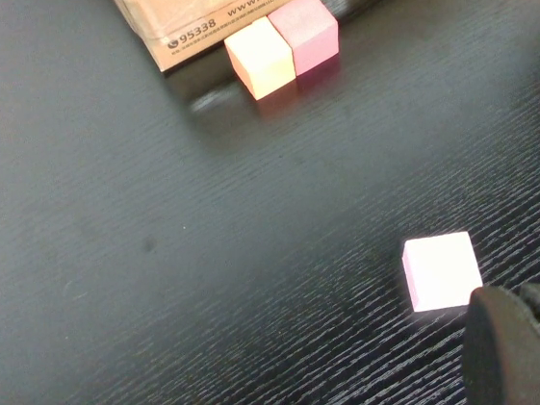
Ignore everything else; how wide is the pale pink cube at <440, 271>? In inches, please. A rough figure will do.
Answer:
2
